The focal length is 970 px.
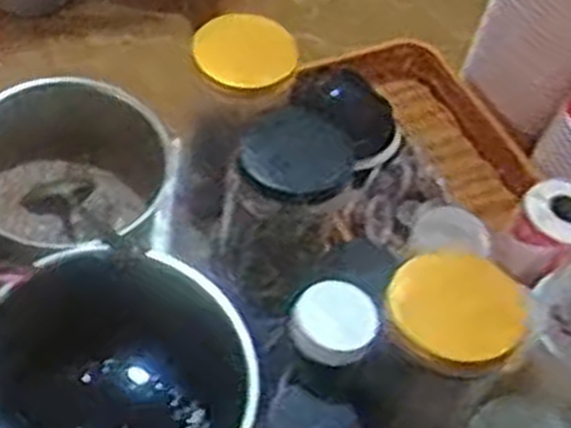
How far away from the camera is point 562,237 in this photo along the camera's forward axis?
32.11 inches

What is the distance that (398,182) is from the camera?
0.88 m

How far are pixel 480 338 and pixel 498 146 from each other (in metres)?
0.30

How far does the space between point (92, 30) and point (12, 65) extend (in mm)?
172

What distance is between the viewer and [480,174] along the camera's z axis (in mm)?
940

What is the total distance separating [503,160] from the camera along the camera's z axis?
3.021 ft

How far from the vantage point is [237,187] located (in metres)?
0.69

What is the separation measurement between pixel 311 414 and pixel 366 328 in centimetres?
7.0

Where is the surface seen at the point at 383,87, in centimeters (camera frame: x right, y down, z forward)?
(8.8, -12.0, 95.3)

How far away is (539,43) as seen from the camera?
2.952ft

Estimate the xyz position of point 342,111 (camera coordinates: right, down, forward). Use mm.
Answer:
(47, -91, 889)

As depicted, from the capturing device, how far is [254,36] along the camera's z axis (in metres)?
0.77

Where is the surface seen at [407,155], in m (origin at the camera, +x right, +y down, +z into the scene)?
(0.103, -0.053, 0.902)

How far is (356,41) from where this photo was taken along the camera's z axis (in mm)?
2062

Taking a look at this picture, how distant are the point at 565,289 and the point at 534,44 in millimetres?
266

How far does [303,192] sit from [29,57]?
1268 millimetres

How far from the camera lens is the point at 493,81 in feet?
3.05

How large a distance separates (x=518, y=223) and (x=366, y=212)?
116 millimetres
